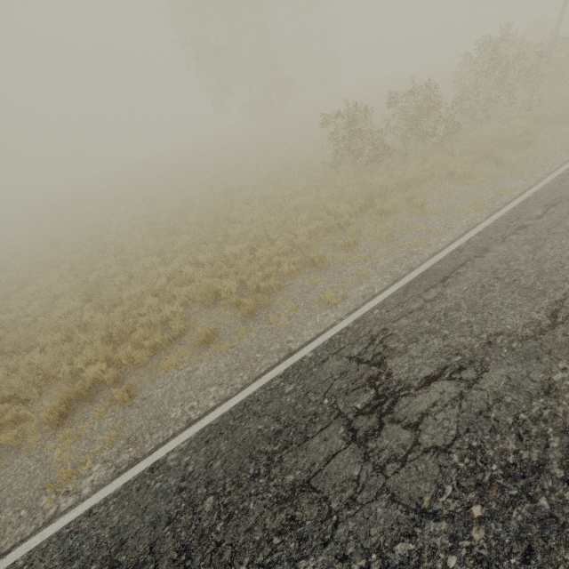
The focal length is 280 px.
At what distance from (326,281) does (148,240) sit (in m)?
8.87

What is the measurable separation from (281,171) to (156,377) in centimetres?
1371

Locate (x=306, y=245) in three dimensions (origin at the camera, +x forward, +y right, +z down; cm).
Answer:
(881, 67, -120)

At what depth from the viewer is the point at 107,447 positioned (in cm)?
502

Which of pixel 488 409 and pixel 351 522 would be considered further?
pixel 488 409

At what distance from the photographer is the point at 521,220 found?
22.2 ft

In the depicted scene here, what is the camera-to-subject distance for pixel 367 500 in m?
3.27

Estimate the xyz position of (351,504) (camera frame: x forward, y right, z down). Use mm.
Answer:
(3287, 776, 2542)

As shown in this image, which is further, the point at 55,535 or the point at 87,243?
the point at 87,243

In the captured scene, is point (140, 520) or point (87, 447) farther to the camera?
point (87, 447)

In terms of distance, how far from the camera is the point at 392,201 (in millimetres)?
8859

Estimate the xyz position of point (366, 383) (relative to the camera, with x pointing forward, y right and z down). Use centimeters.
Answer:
(447, 129, 156)

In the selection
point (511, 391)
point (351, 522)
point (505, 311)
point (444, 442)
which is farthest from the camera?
point (505, 311)

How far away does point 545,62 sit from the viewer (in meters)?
12.0

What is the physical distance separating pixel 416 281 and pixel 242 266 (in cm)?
477

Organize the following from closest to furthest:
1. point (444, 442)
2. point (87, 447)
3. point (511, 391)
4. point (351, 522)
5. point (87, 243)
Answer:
point (351, 522) < point (444, 442) < point (511, 391) < point (87, 447) < point (87, 243)

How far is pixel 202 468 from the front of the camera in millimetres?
4141

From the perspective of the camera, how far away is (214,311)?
750 centimetres

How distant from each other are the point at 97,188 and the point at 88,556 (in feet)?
105

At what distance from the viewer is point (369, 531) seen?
121 inches

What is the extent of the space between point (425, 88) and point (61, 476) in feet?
53.5

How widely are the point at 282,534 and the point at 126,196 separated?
1002 inches

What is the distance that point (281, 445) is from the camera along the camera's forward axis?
160 inches
